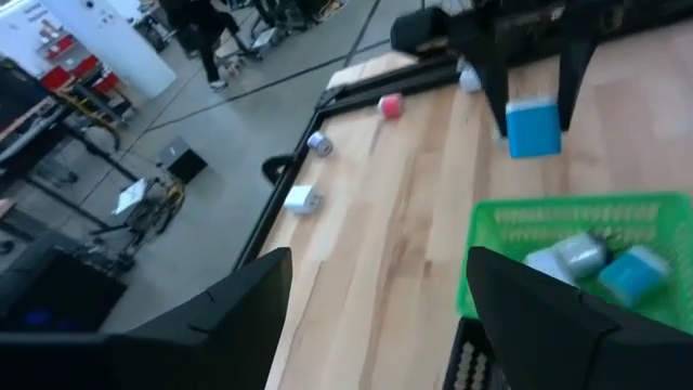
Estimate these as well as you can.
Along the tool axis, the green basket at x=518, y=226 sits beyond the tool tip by 20.6 centimetres.
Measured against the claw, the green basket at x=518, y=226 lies right.
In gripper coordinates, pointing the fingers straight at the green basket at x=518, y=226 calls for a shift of 14.9 centimetres to the right and 8.3 centimetres down.
